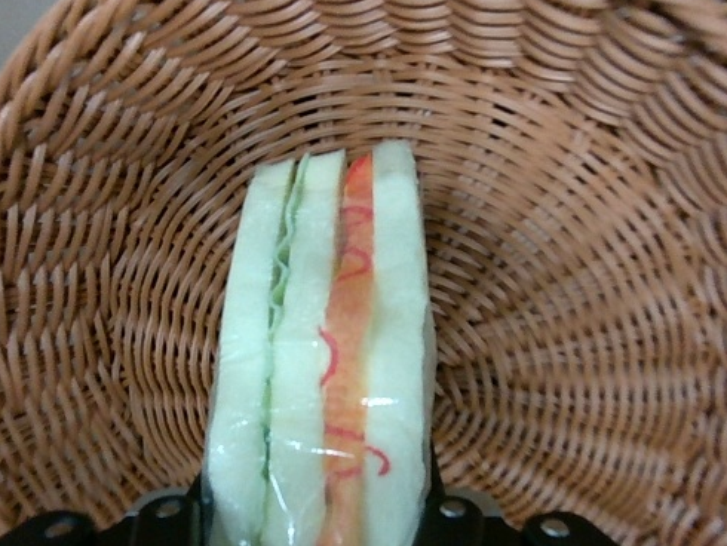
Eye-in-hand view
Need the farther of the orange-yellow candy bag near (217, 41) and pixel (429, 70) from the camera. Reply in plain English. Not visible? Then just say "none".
none

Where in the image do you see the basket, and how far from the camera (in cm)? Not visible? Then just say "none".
(606, 208), 18.3 centimetres

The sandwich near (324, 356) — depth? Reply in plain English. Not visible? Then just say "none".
From where the picture was taken, the sandwich near (324, 356) is about 12.7 centimetres away.

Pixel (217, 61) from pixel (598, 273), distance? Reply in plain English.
The straight-line distance between pixel (217, 61) and pixel (598, 273) is 13.9 centimetres.

